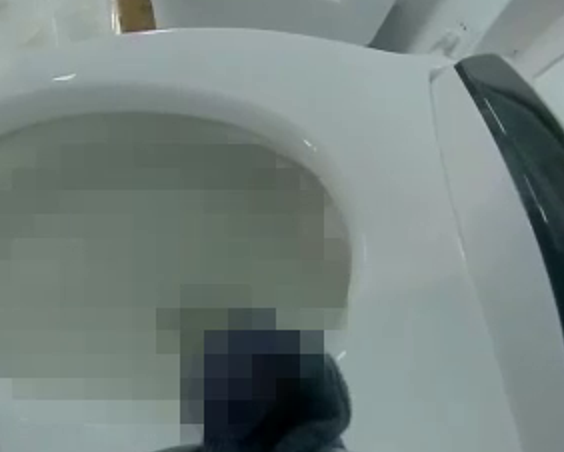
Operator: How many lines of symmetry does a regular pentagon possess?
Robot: A regular pentagon possesses five lines of symmetry.
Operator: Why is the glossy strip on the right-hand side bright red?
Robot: It is dark, not red.
Operator: Depth reading at pixel (445, 327)?
Robot: In camera coordinates, pixel (445, 327) has a depth of 15.7 cm.
Operator: What distance separates pixel (443, 231) from the camera?
Robot: The scene depth at pixel (443, 231) is 17.8 cm.
Operator: Tell me which of the seat seen at (403, 317) and pixel (459, 81) is more distant from the lens.
Robot: For the seat seen at (403, 317) versus pixel (459, 81), the deeper object is pixel (459, 81).
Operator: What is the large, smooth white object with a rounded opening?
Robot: It appears to be a toilet.
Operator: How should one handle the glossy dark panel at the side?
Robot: Gently, without scratching its surface.
Operator: What's the z-distance of pixel (415, 253) from the camera?
Robot: The distance from the camera to pixel (415, 253) is 17.5 cm.
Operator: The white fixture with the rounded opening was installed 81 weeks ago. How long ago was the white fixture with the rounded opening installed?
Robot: 81 weeks ago.
